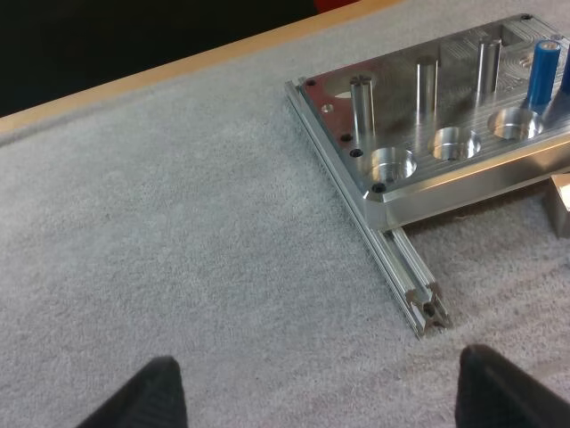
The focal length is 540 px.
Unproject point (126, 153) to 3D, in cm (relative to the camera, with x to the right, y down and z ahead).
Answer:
(-18.0, -7.4, 57.8)

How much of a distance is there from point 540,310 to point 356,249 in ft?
0.453

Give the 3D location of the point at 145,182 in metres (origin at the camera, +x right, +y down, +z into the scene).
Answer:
(-0.149, -0.041, 0.538)

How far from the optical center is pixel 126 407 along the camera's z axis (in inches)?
3.23

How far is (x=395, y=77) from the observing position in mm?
493

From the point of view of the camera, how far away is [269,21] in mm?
1035

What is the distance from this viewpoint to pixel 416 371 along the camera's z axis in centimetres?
35.2

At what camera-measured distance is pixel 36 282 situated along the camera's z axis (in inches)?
18.24

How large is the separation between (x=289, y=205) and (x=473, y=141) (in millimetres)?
162

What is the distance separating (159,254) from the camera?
0.463 m

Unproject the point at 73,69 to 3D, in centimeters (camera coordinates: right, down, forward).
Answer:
(-38.3, -26.5, 94.1)

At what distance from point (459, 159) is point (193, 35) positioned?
72.7 centimetres

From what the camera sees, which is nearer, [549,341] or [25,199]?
[549,341]

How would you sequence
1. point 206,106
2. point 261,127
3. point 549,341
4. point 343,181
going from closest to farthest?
1. point 549,341
2. point 343,181
3. point 261,127
4. point 206,106

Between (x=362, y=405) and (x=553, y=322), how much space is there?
0.454 ft

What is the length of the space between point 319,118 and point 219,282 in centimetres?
16.5

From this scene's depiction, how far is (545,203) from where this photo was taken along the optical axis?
1.411 ft

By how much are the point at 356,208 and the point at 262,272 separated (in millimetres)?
90

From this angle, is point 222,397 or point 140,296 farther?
point 140,296

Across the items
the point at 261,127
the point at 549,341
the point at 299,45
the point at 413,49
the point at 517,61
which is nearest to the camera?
the point at 549,341

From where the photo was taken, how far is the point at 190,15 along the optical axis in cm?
97.5

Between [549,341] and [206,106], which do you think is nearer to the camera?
[549,341]

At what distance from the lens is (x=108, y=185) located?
544 mm
